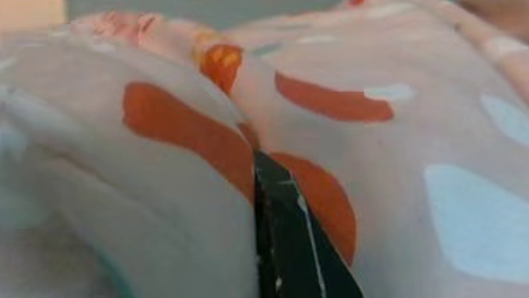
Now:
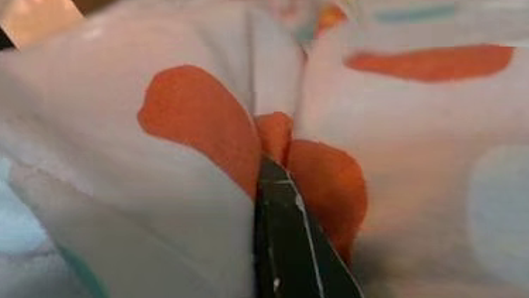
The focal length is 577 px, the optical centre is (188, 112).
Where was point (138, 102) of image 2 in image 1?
moved
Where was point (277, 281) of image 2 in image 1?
on the gripper
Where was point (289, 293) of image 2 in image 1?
on the gripper
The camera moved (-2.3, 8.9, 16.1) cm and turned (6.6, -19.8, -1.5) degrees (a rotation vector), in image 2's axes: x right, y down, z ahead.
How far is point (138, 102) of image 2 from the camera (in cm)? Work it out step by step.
In image 1: it moved, so can't triangulate
Depth ~ 9.1 cm
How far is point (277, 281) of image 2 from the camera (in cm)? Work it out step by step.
In image 1: it moves with the camera, so can't triangulate
Depth ~ 6.9 cm
